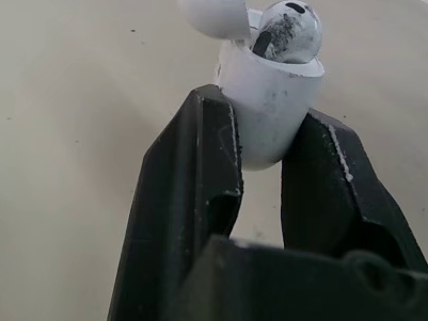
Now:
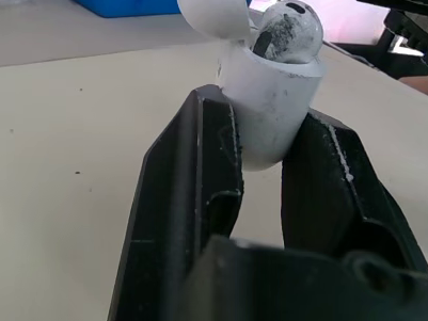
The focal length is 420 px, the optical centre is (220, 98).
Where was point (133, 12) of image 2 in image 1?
out of view
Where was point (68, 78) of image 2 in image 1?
out of view
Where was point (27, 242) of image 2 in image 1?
[82, 69]
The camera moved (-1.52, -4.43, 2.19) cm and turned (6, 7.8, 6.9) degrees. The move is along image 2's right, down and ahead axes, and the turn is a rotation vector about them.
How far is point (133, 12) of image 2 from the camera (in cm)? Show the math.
Same point in image 1: out of view, so can't triangulate
Estimated depth ≈ 48.0 cm
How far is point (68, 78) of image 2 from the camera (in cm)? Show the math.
Same point in image 1: out of view, so can't triangulate
Estimated depth ≈ 31.5 cm
